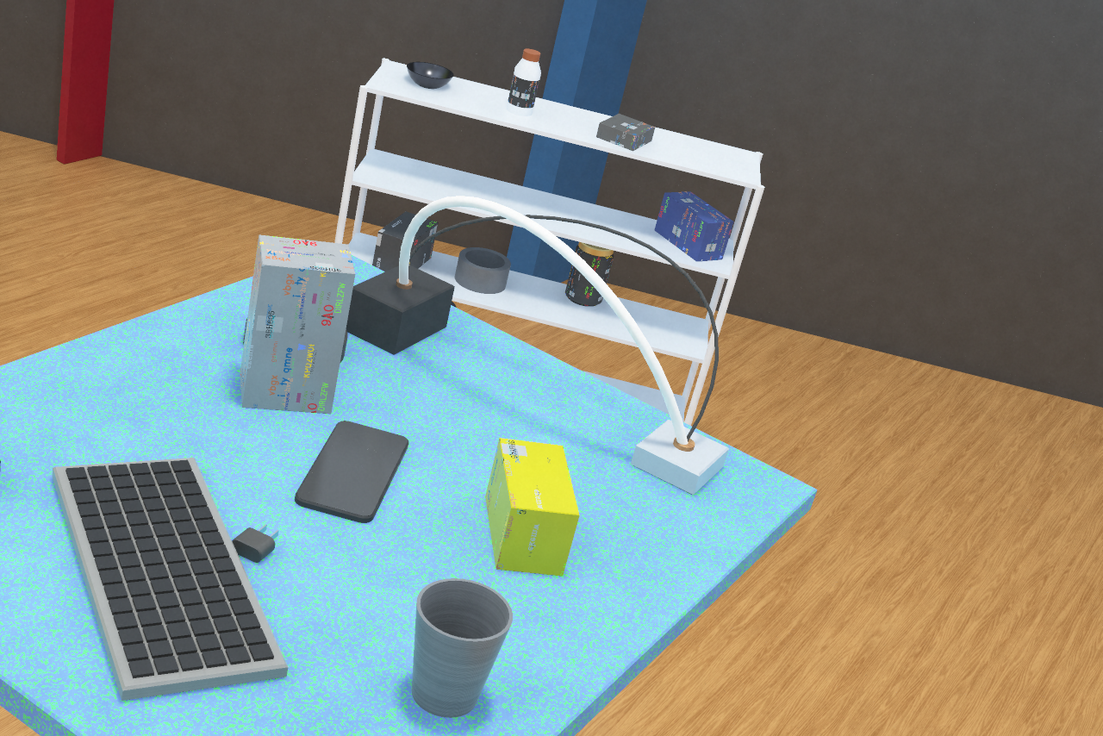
spatial distance the phone located at <352, 471> to the charger located at <254, 544> (m): 0.17
the charger located at <254, 544> vs the surface at <761, 252> nearer: charger located at <254, 544>
farther of the cup located at <451, 658> and the phone located at <352, 471>: phone
farther object (the surface at <1050, 700> | the surface at <986, 151>): surface at <986, 151>
the surface at <267, 539> vs the surface at <14, 711> farther: surface at <267, 539>
